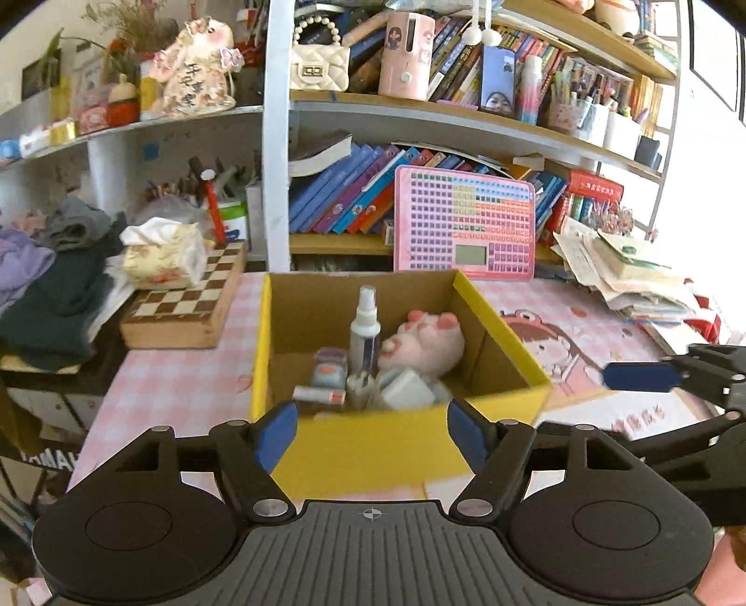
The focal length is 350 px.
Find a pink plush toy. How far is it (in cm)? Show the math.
Position in the image: (428, 344)
Edges: (387, 338), (464, 347)
Size in pixels = sqrt((464 - 387)^2 + (347 - 338)^2) = 78 px
Real size: about 9.0 cm
Distance = focal length * real size / size in pixels = 350 * 9.0 / 78 = 40.4 cm
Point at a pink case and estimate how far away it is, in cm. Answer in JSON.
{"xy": [405, 70], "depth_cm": 46.7}
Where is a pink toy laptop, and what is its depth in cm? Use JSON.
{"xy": [467, 222], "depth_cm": 65.9}
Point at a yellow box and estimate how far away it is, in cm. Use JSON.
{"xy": [350, 453], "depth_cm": 25.0}
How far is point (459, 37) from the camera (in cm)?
50.6
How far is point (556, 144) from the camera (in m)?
0.673
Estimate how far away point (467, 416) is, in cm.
11.5
